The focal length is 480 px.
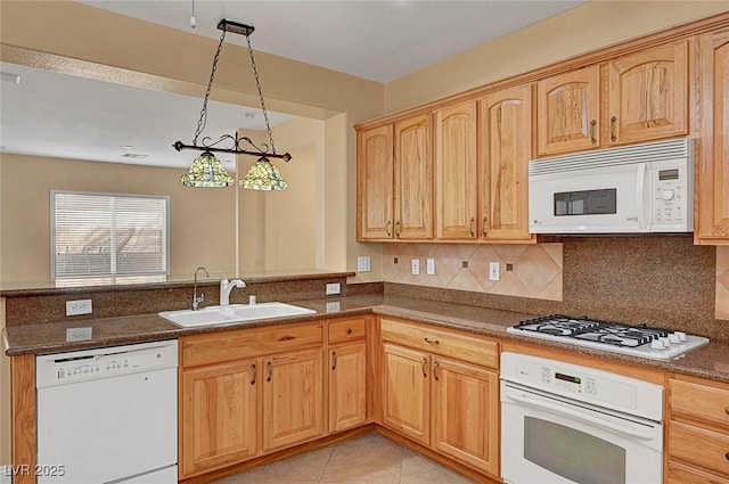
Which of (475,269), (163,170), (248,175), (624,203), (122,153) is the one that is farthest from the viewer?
(163,170)

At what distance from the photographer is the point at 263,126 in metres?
5.30

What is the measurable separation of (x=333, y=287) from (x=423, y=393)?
1185 millimetres

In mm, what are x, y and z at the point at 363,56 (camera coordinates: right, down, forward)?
(-4, -1320, 3410)

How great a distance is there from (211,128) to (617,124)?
14.0 feet

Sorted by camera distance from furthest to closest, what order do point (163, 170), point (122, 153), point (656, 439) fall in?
point (163, 170)
point (122, 153)
point (656, 439)

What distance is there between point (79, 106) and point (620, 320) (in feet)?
15.5

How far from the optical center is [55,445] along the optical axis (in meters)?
2.13

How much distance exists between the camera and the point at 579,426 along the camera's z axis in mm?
2113

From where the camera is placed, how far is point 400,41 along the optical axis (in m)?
3.16

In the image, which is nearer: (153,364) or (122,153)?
(153,364)

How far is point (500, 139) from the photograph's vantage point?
277cm

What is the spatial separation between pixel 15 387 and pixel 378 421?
6.70 feet

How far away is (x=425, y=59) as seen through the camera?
3494mm

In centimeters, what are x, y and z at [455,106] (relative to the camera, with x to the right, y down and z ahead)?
(57, -86, 303)

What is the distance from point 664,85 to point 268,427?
2.66m

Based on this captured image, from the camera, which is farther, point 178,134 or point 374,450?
point 178,134

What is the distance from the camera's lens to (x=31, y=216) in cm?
695

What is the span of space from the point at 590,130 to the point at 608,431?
1.39m

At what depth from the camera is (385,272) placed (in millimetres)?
4020

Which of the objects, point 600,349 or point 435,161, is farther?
point 435,161

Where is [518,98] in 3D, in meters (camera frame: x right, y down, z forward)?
(0.86, -0.80, 2.67)

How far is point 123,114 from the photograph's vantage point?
473cm
